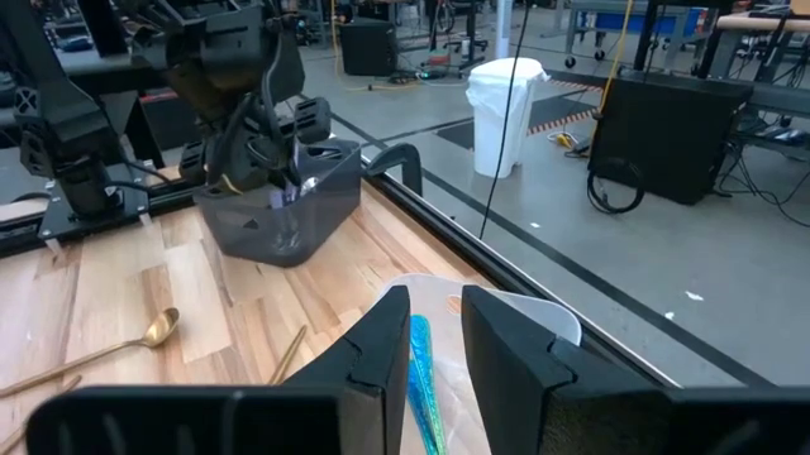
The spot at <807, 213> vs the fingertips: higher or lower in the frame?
higher
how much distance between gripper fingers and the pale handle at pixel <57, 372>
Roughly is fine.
0.41m
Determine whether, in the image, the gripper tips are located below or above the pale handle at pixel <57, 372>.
above
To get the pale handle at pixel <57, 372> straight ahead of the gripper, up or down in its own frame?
down
